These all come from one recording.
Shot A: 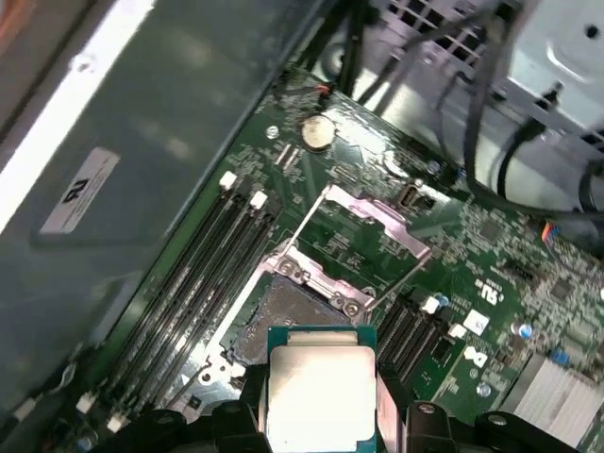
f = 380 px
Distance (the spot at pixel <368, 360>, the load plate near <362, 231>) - 9 cm.
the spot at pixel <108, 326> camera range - 22 cm.
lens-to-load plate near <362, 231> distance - 23 cm.
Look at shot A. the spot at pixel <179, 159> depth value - 17 cm.
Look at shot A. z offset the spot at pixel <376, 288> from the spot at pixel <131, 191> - 8 cm.
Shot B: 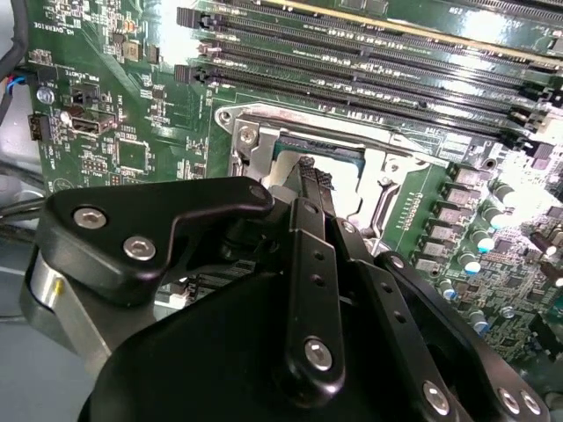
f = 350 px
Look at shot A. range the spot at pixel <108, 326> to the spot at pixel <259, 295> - 9 cm.
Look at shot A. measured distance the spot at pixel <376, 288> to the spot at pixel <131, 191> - 15 cm.
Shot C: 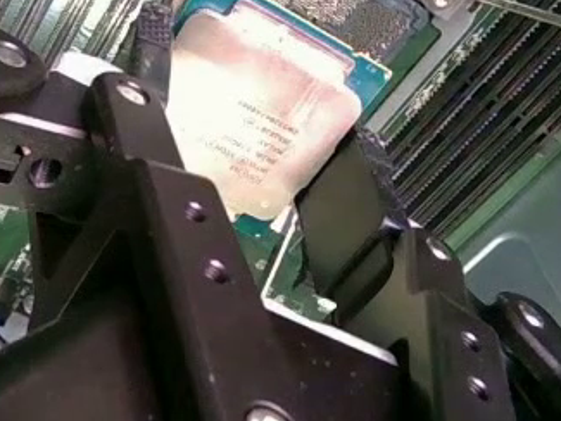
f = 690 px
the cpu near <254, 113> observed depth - 14 cm.
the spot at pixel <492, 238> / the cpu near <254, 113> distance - 12 cm.
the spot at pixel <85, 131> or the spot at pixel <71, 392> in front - The spot at pixel <71, 392>.
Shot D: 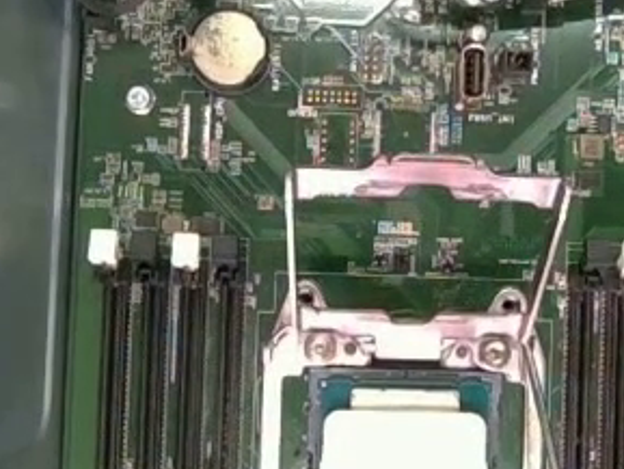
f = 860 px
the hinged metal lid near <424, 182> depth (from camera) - 23 cm.
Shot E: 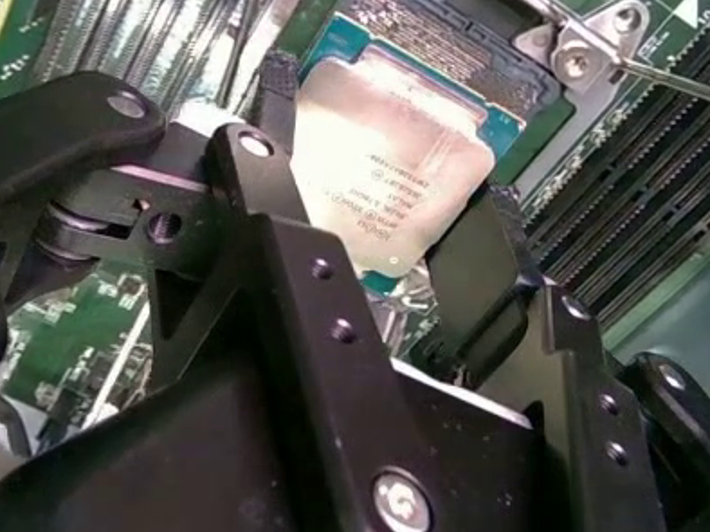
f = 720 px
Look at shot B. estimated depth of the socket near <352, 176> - 16 cm.
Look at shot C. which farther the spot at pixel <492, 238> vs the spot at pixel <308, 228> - The spot at pixel <492, 238>.
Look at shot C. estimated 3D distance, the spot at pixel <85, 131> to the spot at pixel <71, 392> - 5 cm.
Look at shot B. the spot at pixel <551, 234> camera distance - 17 cm.
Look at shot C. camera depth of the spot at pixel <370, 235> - 13 cm.
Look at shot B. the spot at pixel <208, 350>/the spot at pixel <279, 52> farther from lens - The spot at pixel <279, 52>.
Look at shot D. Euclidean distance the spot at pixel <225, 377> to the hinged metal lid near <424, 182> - 7 cm.
